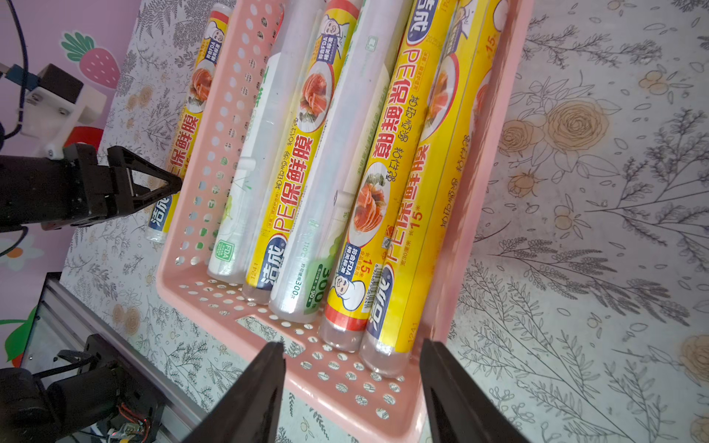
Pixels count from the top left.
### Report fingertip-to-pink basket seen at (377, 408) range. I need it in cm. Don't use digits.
Ten centimetres

